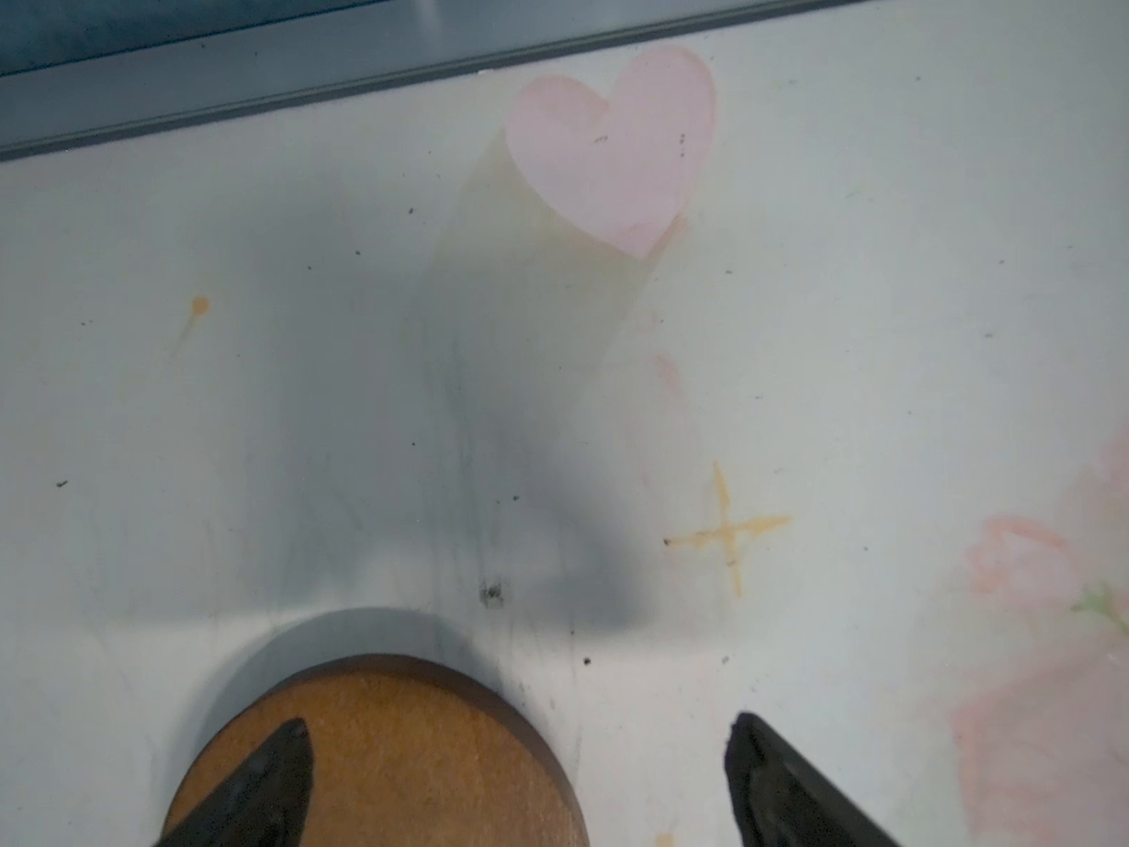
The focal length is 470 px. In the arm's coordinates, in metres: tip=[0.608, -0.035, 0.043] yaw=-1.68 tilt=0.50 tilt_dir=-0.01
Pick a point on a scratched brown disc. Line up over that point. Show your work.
Scratched brown disc: at (433, 769)
Going straight down, the gripper lands at: (519, 672)
Offset right in the picture ≈ -0.020 m
Offset up in the picture ≈ -0.017 m
Picture right, in the arm's axes = (cos(yaw), sin(yaw)) = (cos(-1.68), sin(-1.68)) = (-0.109, -0.994)
Picture up, in the arm's axes = (-sin(yaw), cos(yaw)) = (0.994, -0.109)
Move = offset right · picture right + offset up · picture up = -0.020 · (-0.109, -0.994) + (-0.017) · (0.994, -0.109) = (-0.015, 0.022) m
Target = tip + move = (0.608, -0.035) + (-0.015, 0.022) = (0.593, -0.013) m
Length of the move = √((-0.015)² + 0.022²) = 0.027 m
Lined up to begin with (within 0.02 m)? 0.027 ≥ 0.02, so no
